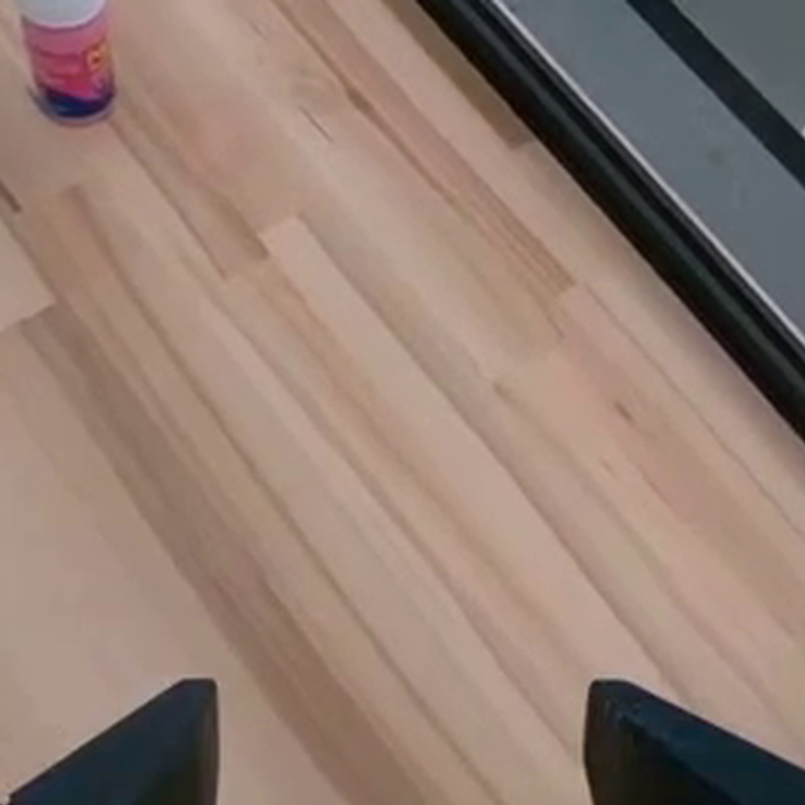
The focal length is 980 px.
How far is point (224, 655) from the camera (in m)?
0.402
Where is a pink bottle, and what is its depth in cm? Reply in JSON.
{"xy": [58, 55], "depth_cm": 43.5}
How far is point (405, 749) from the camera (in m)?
0.398
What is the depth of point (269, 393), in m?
0.442
